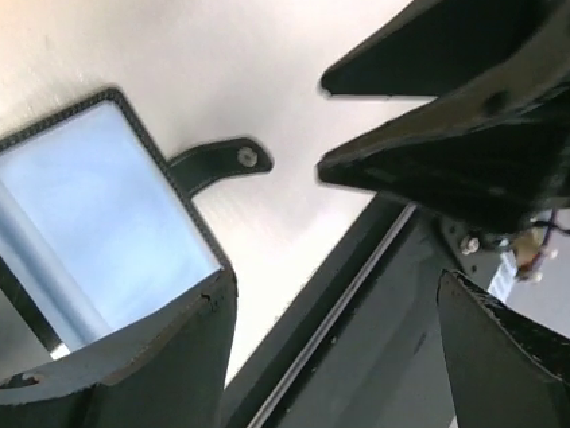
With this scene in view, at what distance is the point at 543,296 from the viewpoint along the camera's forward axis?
1.591ft

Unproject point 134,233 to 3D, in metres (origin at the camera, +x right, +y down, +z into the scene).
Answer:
(-0.067, 0.009, 0.246)

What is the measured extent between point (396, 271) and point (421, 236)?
0.036 meters

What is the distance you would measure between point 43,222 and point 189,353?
5.59 inches

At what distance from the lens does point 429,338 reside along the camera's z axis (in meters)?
0.369

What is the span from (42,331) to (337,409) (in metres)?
0.173

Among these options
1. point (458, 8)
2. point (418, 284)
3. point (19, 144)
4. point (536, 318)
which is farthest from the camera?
point (536, 318)

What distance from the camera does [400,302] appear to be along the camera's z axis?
1.164 ft

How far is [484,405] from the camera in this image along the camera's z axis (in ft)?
0.320

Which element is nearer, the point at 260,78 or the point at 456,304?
the point at 456,304

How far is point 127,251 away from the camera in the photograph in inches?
9.56

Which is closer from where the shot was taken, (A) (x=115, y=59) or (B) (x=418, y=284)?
(A) (x=115, y=59)

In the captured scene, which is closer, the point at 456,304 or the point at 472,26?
the point at 456,304

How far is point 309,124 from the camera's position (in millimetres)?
320

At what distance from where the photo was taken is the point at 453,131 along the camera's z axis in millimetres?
160

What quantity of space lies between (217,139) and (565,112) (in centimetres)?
18.1

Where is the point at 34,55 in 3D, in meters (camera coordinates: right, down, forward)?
(-0.103, -0.065, 0.230)

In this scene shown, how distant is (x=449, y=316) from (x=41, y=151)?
0.176 m

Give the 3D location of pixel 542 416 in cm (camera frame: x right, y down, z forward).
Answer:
(3.5, 2.8, 6.8)

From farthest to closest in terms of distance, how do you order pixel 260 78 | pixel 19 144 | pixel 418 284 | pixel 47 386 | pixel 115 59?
pixel 418 284 → pixel 260 78 → pixel 115 59 → pixel 19 144 → pixel 47 386

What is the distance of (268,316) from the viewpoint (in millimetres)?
293

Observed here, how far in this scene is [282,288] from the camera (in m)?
0.299

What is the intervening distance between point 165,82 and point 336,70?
0.297 feet
